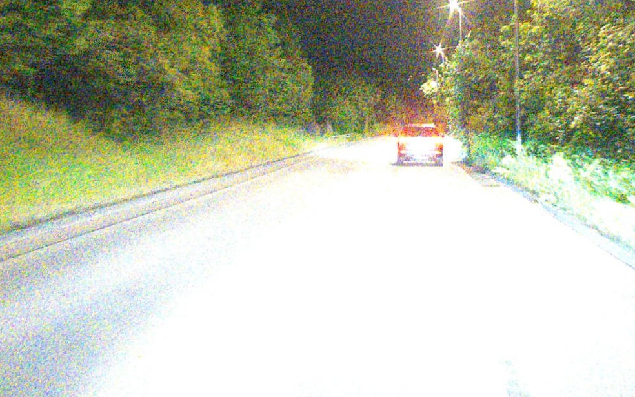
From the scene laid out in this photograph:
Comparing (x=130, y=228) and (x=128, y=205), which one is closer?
(x=130, y=228)

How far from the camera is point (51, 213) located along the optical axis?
15720 mm

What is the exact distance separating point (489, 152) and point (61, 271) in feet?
79.7

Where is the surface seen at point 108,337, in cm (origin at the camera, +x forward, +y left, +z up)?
(775, 148, -94)

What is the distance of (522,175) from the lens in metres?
24.6

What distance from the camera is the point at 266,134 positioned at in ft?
160

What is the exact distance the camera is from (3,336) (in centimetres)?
781

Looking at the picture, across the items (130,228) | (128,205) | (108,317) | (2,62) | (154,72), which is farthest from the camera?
(154,72)

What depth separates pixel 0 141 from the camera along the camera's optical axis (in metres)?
15.8

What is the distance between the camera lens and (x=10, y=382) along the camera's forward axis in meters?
6.50

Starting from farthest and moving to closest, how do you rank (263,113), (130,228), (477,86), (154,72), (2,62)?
(263,113)
(477,86)
(154,72)
(2,62)
(130,228)

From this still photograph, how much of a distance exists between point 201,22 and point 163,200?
9.46 m

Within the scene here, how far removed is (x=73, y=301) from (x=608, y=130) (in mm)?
12132

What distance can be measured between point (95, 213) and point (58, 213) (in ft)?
4.99

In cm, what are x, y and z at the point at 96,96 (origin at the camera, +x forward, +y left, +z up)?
(2525, 518, 231)

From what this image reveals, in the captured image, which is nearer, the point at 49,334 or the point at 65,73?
the point at 49,334

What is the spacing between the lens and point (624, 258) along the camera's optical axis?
11898 mm

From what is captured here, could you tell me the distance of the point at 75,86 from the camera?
24512 millimetres

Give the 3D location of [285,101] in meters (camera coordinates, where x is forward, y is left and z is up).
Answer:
(56.52, 1.72, 4.99)

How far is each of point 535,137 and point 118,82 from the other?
32.0 feet

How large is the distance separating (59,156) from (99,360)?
11953 mm

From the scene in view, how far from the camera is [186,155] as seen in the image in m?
27.0

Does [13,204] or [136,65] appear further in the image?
[136,65]
